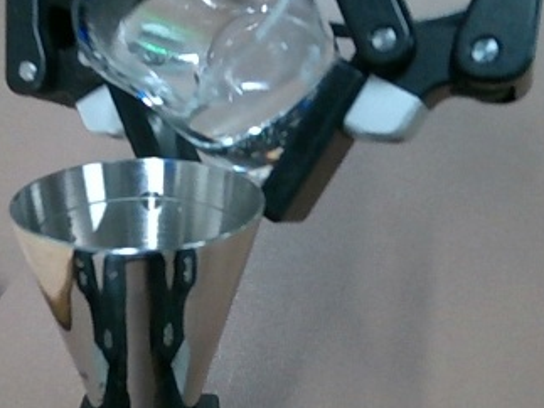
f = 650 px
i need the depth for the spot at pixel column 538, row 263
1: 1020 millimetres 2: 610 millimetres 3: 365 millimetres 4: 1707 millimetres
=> 3
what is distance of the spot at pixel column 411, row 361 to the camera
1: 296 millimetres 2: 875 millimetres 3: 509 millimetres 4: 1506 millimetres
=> 1
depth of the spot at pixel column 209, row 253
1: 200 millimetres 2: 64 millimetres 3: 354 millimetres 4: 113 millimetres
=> 4
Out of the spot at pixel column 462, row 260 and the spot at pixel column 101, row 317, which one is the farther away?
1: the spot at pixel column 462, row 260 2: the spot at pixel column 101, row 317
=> 1
